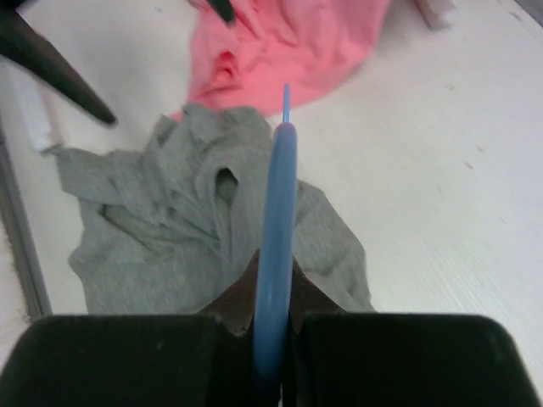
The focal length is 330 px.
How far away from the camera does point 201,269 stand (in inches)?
13.87

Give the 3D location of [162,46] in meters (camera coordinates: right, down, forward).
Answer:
(-0.157, -0.221, 0.459)

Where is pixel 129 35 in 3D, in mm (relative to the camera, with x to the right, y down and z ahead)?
(-208, -243, 470)

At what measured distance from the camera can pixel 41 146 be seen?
397 mm

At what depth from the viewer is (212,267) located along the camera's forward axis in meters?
0.351

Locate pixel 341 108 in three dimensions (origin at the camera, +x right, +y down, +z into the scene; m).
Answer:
(0.081, -0.119, 0.410)

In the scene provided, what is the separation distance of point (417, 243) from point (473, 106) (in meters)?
0.190

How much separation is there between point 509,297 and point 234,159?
1.001 ft

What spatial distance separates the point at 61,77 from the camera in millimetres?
148

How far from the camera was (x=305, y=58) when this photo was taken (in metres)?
0.425

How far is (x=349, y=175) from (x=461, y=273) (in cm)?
15.5

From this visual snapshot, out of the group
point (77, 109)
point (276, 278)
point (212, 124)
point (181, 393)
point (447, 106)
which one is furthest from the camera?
point (77, 109)

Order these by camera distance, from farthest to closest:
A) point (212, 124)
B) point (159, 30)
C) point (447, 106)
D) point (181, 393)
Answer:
point (159, 30) > point (447, 106) > point (212, 124) > point (181, 393)

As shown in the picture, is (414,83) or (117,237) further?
(414,83)

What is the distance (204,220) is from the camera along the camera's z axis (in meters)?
0.323

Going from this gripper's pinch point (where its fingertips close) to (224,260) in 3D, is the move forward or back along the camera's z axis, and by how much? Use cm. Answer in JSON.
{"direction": "forward", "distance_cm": 16.4}

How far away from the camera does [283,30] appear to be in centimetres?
43.5

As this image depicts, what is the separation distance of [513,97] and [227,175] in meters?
0.365

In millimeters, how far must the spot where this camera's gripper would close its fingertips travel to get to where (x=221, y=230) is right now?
161

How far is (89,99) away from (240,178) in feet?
0.468

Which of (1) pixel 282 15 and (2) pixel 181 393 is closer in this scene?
(2) pixel 181 393

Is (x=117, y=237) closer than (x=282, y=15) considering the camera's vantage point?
Yes

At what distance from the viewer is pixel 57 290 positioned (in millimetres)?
361

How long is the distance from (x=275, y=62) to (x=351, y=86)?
102 mm

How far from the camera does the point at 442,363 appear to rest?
0.031 metres

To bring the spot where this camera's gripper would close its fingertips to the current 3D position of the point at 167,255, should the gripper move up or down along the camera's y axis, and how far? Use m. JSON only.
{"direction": "down", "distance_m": 0.030}

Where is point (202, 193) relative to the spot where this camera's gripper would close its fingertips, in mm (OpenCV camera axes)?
(-64, -34, 150)
